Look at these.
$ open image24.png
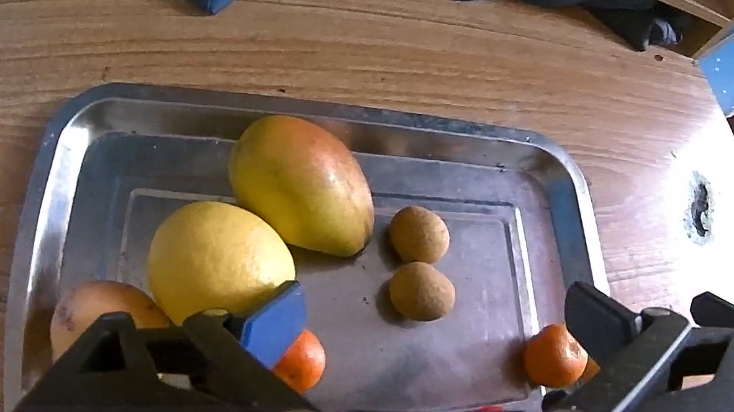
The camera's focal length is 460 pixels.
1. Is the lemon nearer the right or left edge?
left
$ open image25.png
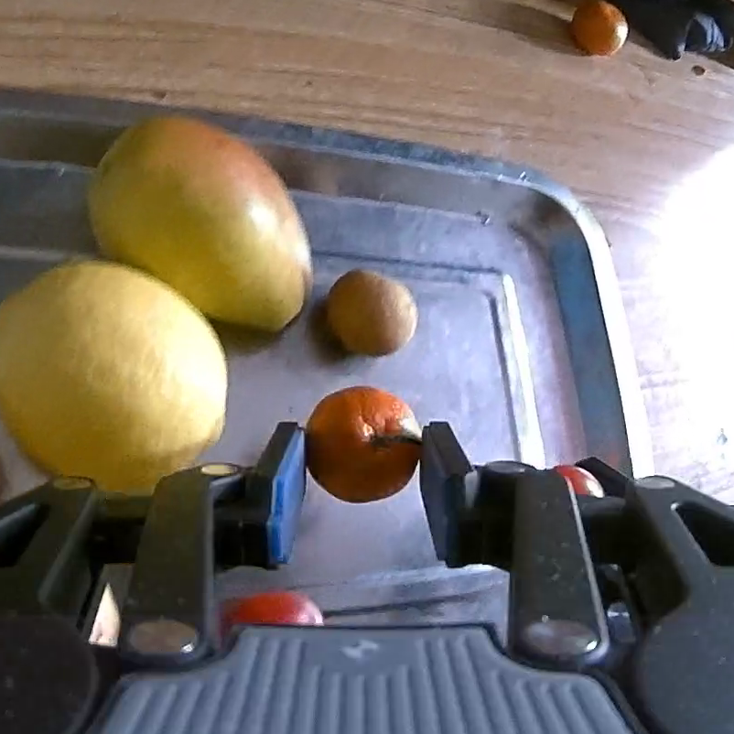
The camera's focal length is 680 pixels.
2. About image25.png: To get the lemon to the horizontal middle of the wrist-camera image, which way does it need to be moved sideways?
right
